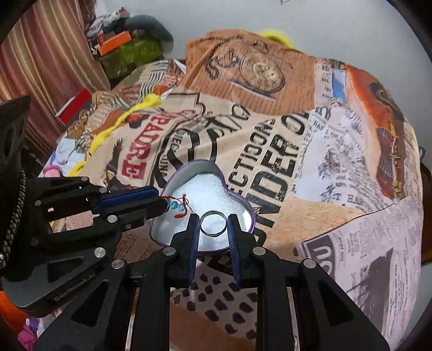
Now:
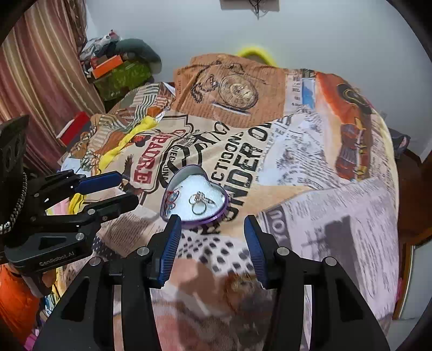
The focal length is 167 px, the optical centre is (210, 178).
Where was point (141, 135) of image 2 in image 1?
[138, 114]
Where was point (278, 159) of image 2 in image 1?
[319, 164]
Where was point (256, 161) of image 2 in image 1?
[293, 162]
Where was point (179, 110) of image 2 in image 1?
[190, 86]
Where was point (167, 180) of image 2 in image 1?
[166, 177]
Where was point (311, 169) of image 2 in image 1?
[359, 183]
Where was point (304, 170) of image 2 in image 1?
[354, 184]
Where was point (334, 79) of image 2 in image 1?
[365, 76]
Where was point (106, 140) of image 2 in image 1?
[105, 119]
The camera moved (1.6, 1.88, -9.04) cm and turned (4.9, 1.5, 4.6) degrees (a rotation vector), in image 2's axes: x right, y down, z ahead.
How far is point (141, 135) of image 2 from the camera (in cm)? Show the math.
In image 1: (138, 114)
Lens distortion: too large to triangulate
Depth ≈ 37.0 cm
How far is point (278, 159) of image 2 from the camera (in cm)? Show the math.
In image 1: (319, 164)
Lens distortion: too large to triangulate
Depth ≈ 27.9 cm
